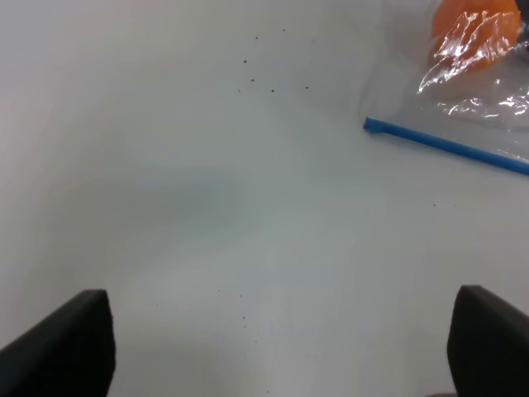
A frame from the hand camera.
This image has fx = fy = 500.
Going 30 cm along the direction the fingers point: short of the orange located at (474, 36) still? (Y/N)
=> Y.
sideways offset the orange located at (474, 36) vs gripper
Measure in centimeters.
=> Right 19.5 cm.
